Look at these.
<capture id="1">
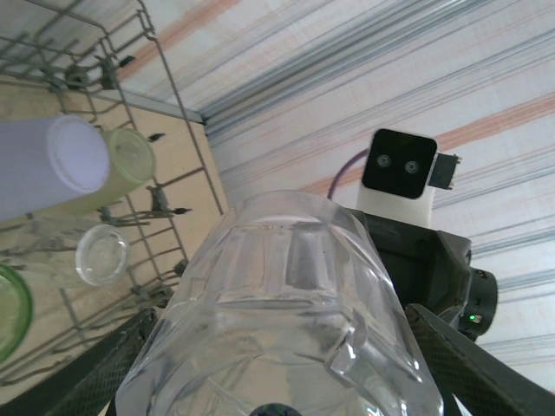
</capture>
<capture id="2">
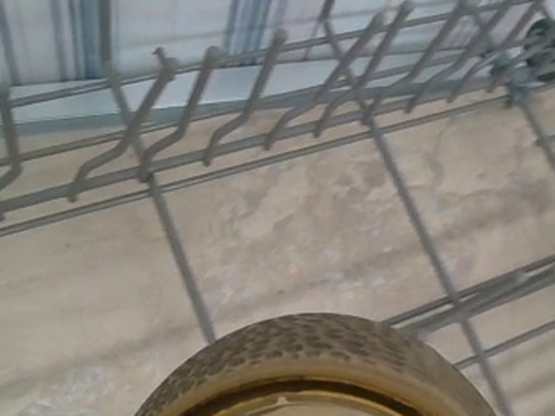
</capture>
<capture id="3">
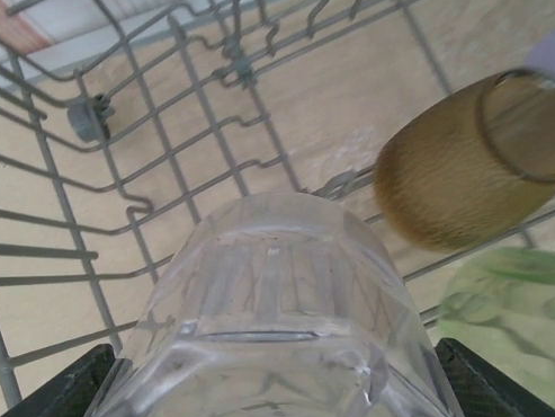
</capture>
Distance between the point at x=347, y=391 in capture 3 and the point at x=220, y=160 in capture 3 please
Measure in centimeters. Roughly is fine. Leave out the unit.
26
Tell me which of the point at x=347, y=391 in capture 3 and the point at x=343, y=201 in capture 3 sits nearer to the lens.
point at x=347, y=391 in capture 3
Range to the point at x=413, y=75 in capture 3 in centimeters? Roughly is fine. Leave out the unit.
31
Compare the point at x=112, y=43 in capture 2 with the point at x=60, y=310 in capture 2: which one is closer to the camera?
point at x=60, y=310 in capture 2
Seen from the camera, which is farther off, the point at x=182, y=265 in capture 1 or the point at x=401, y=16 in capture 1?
point at x=401, y=16 in capture 1
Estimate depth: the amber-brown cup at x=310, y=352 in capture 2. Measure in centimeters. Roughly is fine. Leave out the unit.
8
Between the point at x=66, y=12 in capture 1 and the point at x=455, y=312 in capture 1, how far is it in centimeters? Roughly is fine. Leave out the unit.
50
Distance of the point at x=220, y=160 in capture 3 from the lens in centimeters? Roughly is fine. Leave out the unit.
31
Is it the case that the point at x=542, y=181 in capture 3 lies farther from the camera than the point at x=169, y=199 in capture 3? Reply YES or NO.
NO
